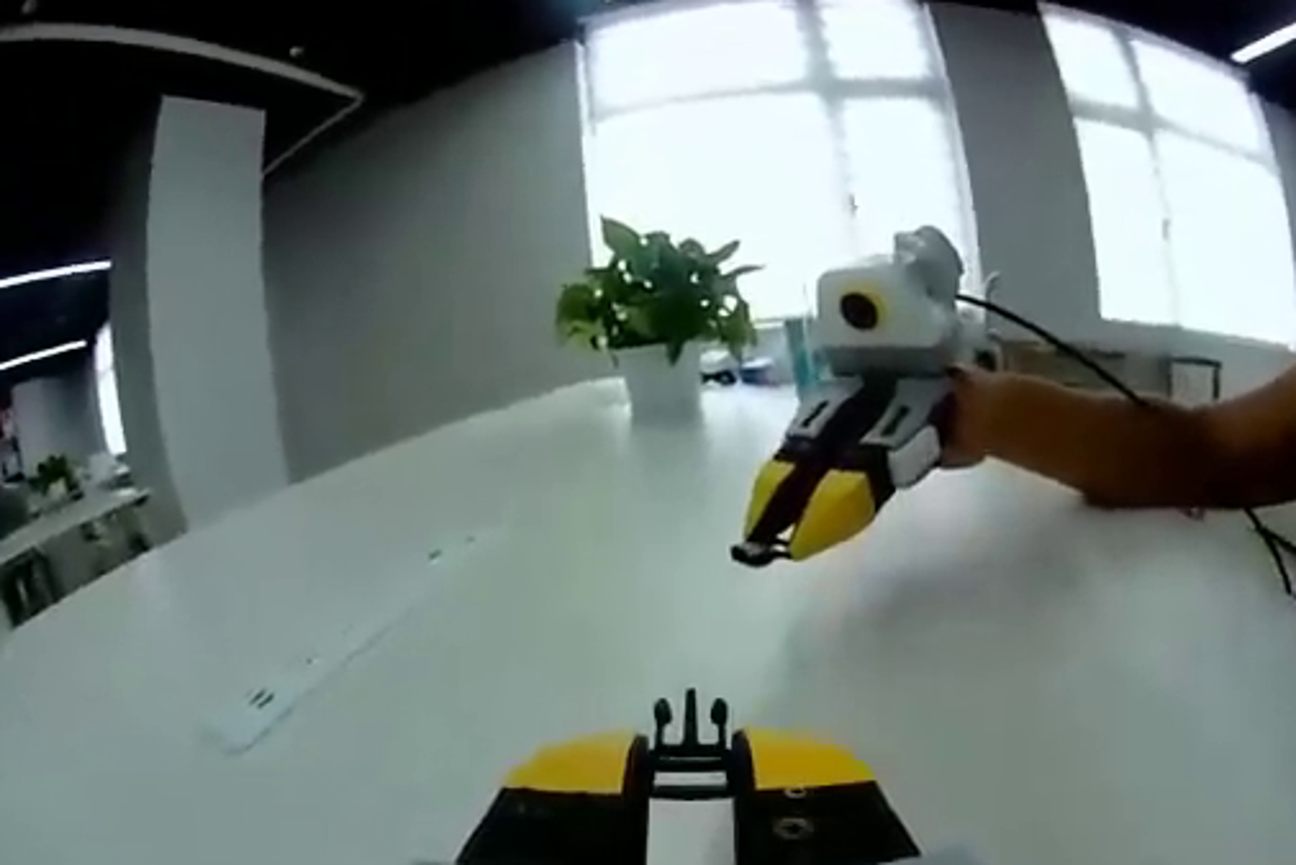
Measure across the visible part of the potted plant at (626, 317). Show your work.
True size ~ 37.4 cm
Endpoints: (557, 305), (754, 340)
Size in the image = sqrt((754 - 557)**2 + (340 - 305)**2) = 200 px
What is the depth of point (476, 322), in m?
2.458
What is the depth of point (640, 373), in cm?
93.9
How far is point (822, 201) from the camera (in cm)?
207.7
